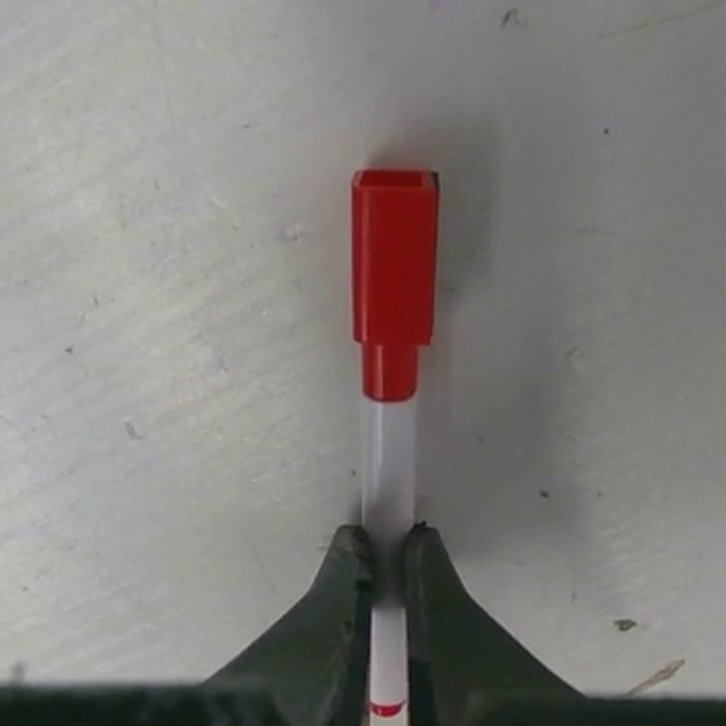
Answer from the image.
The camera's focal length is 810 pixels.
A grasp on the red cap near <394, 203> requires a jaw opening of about 11mm.
